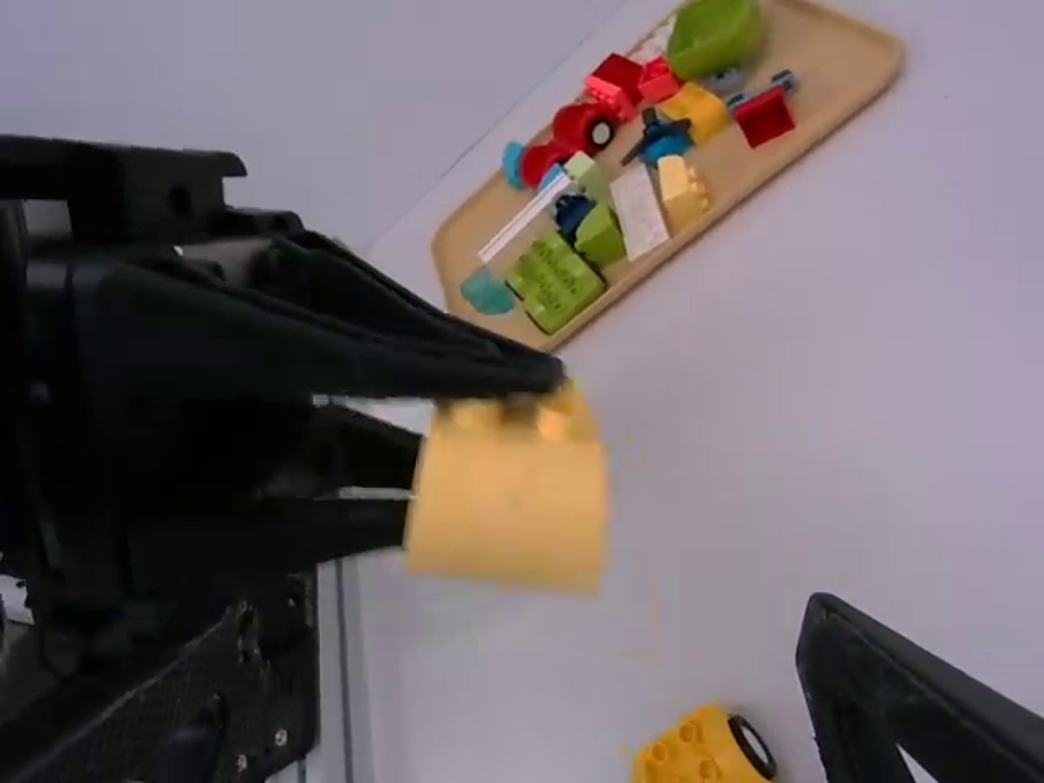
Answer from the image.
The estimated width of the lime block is 58 mm.
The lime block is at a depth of 495 mm.
